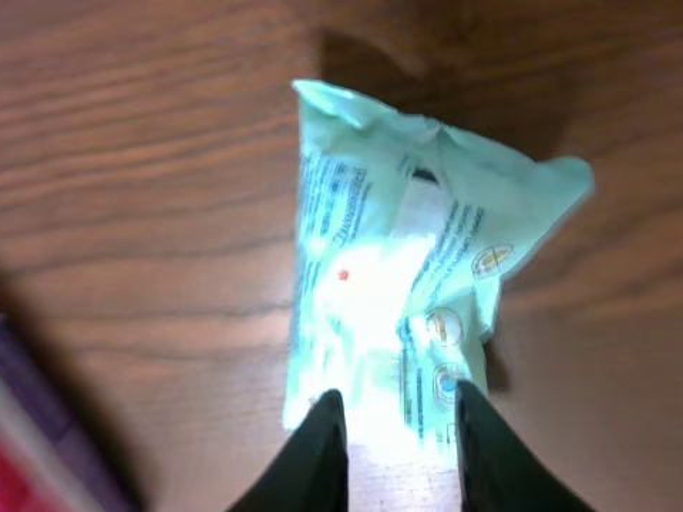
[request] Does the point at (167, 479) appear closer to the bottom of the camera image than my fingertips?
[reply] Yes
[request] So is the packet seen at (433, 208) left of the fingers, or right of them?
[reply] Right
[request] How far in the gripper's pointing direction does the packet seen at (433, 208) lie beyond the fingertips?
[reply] 31 mm
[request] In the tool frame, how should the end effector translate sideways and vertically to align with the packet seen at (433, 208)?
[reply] 11 mm right / 36 mm up
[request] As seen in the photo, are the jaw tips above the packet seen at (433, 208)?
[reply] No
